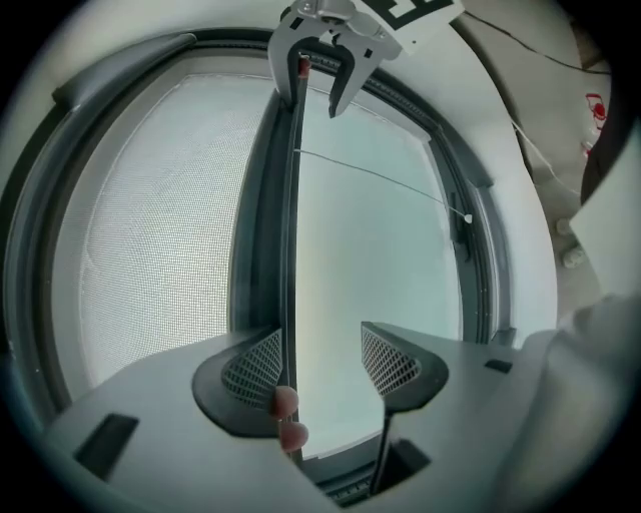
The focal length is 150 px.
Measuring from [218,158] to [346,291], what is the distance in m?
0.250

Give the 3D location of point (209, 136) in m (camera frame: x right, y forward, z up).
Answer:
(-0.168, 0.161, 0.177)

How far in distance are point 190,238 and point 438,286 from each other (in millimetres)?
432

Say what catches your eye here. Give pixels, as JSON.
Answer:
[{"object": "bar", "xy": [290, 250]}]

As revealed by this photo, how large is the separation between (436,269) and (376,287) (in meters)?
0.187

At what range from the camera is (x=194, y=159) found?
14.9 cm

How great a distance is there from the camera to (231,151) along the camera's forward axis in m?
0.171

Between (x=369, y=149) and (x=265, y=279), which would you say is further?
(x=369, y=149)

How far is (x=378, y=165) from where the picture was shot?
27.8 centimetres

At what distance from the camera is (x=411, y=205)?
29.2 cm

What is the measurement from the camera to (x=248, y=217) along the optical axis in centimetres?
11.7

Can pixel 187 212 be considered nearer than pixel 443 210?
Yes

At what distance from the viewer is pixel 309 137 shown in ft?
0.743

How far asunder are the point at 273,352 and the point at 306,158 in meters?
0.251

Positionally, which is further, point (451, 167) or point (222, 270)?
point (451, 167)

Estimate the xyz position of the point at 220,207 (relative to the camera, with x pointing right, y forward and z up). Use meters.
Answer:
(-0.119, 0.155, 0.055)

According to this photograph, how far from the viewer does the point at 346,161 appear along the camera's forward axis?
24.4 cm

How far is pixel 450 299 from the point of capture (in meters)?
0.294
